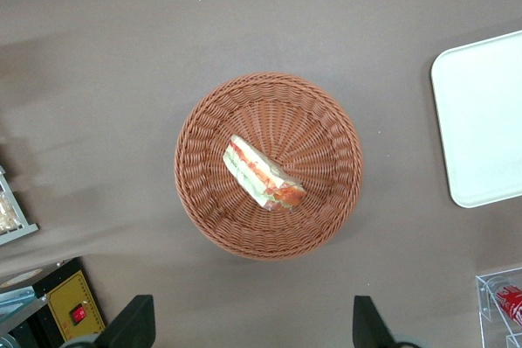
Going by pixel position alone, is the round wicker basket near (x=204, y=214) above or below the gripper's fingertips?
Above

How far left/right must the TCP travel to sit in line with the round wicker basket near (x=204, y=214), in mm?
112 mm left

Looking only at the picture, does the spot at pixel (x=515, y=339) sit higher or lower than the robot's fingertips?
Lower

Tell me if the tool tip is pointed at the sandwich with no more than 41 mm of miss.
Yes

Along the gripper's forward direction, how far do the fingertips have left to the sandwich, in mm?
319 mm

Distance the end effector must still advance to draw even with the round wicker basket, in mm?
389 mm

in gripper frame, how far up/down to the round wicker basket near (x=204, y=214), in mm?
49 mm down

